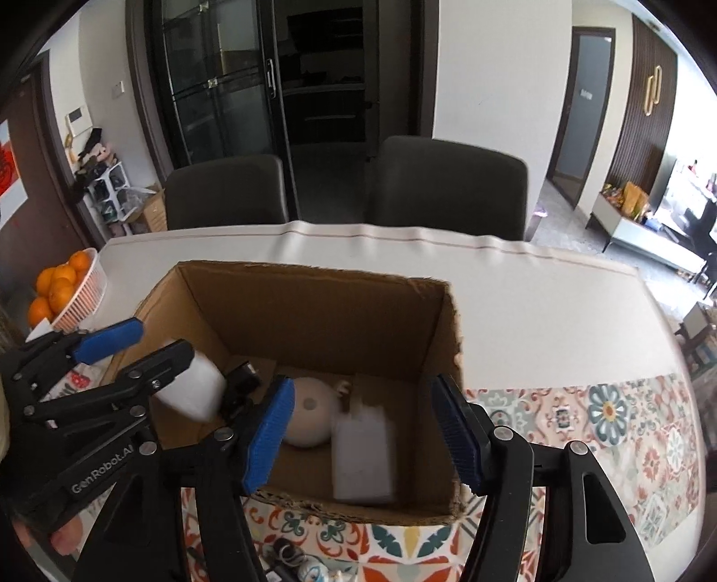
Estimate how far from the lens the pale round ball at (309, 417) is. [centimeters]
23.4

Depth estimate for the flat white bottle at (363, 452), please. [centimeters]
22.4

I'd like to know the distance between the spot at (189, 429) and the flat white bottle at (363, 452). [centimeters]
18.0

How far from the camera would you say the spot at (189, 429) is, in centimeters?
22.6

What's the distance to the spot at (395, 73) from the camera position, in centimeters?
95.0

